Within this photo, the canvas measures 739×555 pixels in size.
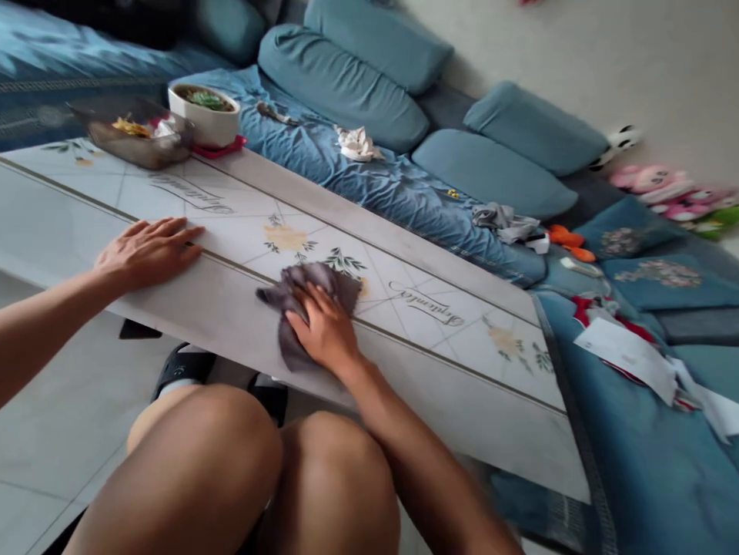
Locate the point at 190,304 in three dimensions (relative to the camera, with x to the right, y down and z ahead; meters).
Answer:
(-0.259, 0.053, 0.300)

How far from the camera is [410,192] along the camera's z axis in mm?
1061

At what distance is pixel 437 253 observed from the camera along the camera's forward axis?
0.74m

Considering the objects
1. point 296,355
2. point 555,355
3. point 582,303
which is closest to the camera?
point 296,355

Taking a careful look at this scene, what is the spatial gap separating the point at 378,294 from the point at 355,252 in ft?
0.45

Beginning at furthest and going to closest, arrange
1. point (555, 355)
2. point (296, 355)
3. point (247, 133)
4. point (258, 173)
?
point (555, 355) → point (247, 133) → point (258, 173) → point (296, 355)

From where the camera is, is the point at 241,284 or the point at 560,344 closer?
the point at 241,284

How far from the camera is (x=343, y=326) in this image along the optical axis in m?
0.38

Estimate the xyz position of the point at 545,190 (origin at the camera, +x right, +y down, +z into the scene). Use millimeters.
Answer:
(872, -595, 1471)

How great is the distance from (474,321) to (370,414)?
1.409ft

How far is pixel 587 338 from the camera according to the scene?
1.06 metres

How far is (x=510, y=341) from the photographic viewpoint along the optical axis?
68.4 centimetres

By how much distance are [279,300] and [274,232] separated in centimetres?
21.5

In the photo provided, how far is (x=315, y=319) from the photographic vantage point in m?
0.35

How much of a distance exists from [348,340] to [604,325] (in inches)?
45.01

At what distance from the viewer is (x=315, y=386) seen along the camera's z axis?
0.32m

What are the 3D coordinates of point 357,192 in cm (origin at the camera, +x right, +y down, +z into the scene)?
(-5.6, -44.5, 95.4)

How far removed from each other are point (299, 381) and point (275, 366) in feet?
0.14

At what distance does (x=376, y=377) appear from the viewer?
340 millimetres

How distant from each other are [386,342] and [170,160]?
63.7 cm

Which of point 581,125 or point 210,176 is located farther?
point 581,125

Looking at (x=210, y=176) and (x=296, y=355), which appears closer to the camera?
(x=296, y=355)

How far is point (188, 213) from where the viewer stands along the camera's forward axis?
1.247 feet
